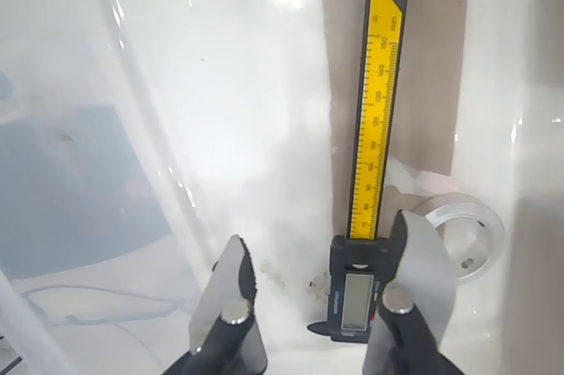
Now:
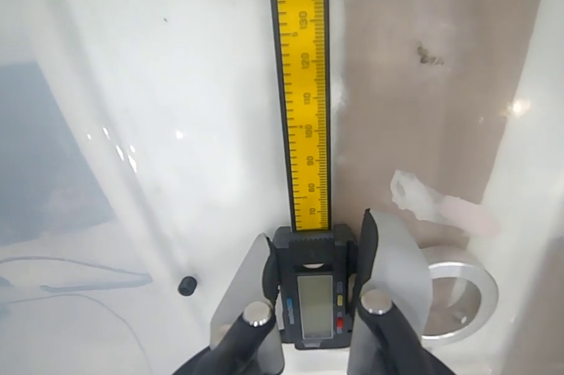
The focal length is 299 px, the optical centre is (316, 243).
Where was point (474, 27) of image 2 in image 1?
[420, 40]
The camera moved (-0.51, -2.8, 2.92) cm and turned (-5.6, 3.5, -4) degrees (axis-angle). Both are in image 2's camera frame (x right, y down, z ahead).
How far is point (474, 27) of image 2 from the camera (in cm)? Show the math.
Same point in image 1: (420, 40)
Lens distortion: too large to triangulate
Depth by eye ≈ 8.5 cm
